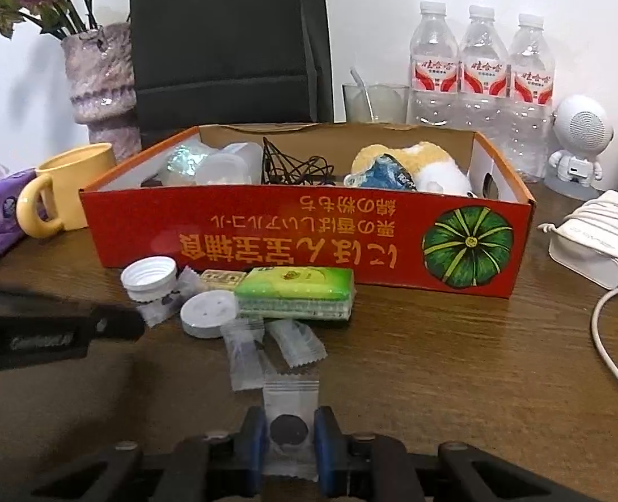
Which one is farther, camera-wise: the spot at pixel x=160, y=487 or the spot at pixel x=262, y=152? spot at pixel x=262, y=152
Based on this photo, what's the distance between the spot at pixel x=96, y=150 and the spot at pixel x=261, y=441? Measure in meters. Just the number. 0.467
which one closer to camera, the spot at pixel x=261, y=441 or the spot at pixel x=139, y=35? spot at pixel x=261, y=441
